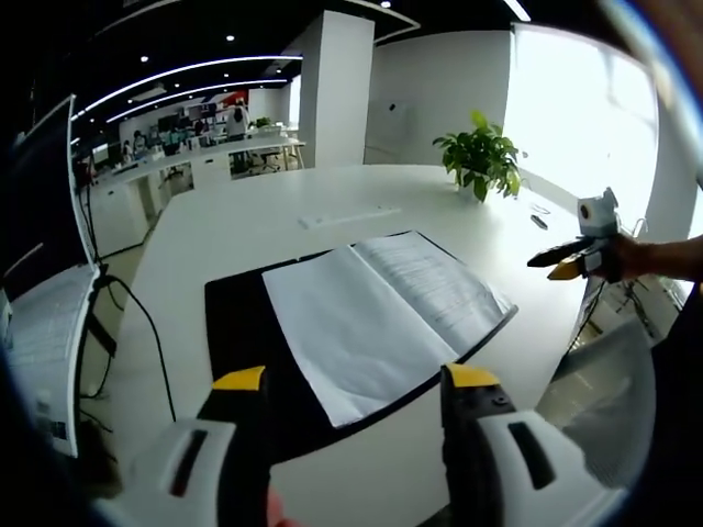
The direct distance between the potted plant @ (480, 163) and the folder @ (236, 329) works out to 92.8 centimeters.
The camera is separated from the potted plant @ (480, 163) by 73.9 centimeters.
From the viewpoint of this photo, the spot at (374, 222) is 59.7 centimeters away.
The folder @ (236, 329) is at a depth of 29.2 centimeters.
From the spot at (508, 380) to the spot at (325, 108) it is 299.4 centimeters.
